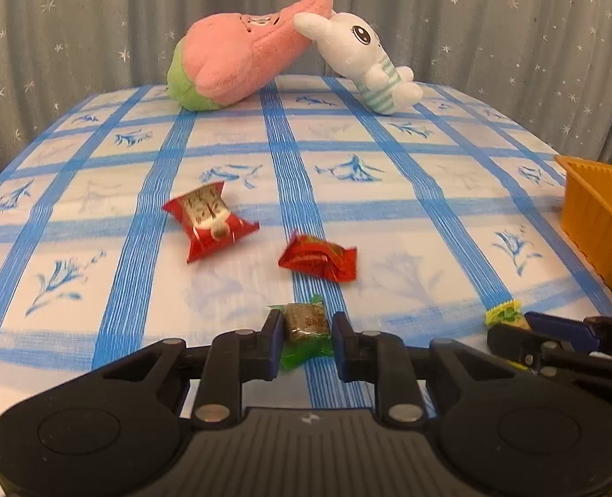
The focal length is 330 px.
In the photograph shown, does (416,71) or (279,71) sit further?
(416,71)

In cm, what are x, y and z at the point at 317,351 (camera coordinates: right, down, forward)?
(0.5, 4.8, 14.9)

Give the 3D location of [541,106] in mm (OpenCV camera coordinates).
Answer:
(746, -444, 781)

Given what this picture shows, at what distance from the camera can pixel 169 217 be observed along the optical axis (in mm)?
234

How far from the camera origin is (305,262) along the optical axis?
0.192 m

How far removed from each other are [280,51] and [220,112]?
0.112 metres

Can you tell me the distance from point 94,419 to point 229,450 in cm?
3.0

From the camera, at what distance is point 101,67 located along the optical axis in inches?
19.64

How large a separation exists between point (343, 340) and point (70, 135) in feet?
1.471

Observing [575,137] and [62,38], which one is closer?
[62,38]

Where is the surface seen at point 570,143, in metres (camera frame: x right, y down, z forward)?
(0.887, -0.345, 0.804)

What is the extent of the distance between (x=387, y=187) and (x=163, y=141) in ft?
0.792

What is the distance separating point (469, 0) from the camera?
0.530m

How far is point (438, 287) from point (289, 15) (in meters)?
0.364

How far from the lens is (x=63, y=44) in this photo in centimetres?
43.8

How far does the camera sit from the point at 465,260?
8.69 inches

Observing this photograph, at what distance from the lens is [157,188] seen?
259mm

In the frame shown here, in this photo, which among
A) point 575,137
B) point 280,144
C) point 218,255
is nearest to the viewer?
point 218,255

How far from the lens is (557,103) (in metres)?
0.749

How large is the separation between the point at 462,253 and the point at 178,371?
0.687 feet

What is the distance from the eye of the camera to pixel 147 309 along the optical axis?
174mm

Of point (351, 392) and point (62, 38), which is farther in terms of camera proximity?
point (62, 38)

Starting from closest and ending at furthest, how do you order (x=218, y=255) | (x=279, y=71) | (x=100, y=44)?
(x=218, y=255) < (x=279, y=71) < (x=100, y=44)
